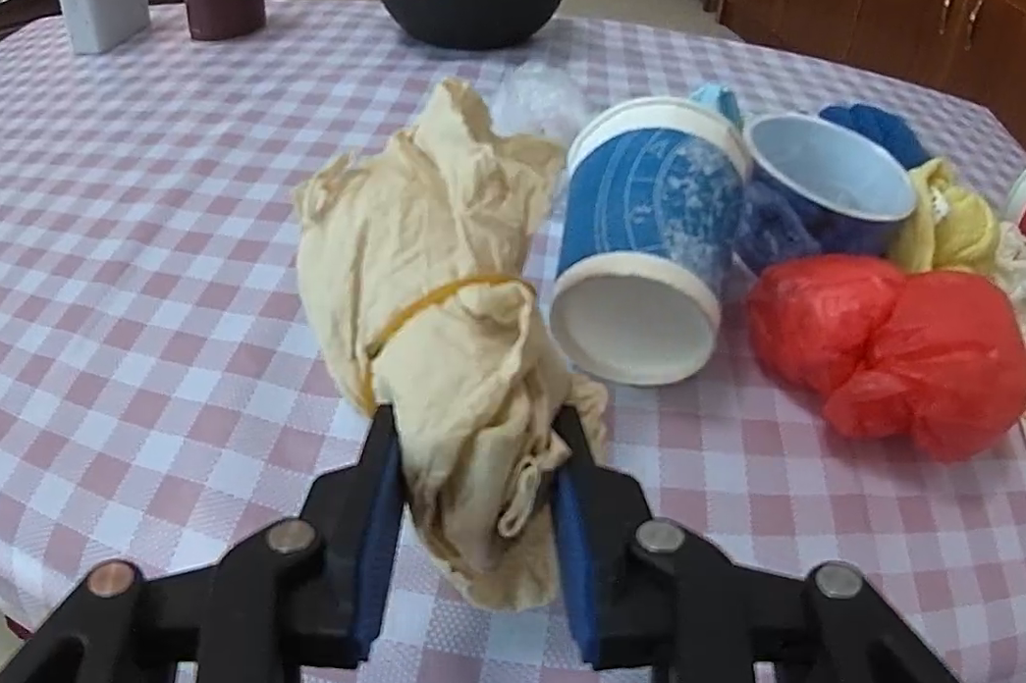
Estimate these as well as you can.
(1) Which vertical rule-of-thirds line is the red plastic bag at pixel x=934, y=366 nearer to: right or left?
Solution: right
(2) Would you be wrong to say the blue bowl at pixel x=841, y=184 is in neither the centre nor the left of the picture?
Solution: no
